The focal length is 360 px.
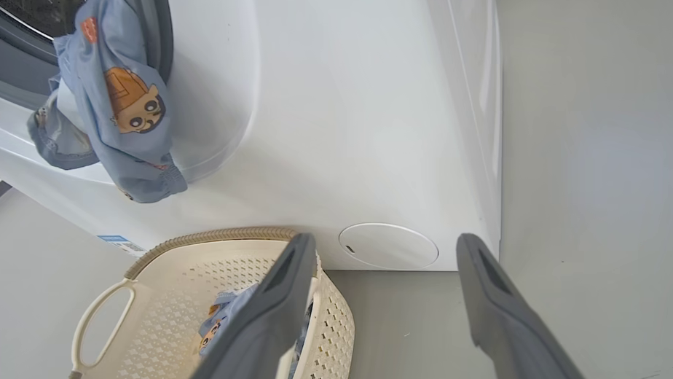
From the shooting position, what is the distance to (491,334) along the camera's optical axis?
0.073 meters

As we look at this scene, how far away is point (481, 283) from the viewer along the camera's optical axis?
0.249 feet

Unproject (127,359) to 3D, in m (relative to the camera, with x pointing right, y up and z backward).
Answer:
(-0.249, -0.205, -0.449)

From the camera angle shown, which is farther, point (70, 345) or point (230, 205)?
point (70, 345)

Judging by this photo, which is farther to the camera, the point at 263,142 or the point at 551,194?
the point at 551,194

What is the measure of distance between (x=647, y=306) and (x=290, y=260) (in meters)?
0.384

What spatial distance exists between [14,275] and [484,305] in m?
1.236

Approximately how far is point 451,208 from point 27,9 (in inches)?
19.87

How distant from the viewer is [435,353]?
373mm

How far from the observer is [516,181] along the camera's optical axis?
44.5cm

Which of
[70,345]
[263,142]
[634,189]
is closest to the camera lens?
[263,142]

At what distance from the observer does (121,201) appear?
0.447 meters

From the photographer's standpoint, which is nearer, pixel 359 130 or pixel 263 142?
pixel 359 130

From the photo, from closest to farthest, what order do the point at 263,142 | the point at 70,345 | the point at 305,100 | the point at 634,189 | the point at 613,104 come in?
1. the point at 305,100
2. the point at 263,142
3. the point at 634,189
4. the point at 613,104
5. the point at 70,345

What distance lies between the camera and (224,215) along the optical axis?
0.410m

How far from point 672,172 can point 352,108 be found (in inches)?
15.38

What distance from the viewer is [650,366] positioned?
10.95 inches

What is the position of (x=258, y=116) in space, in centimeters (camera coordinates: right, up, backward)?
(-5.5, 5.2, -26.1)

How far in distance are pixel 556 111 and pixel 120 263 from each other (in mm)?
843

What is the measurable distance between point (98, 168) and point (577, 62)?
0.655m

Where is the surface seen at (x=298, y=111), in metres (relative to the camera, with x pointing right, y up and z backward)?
(-0.025, 0.053, -0.245)

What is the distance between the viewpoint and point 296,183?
32.0 centimetres

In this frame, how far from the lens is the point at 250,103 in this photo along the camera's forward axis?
10.15 inches
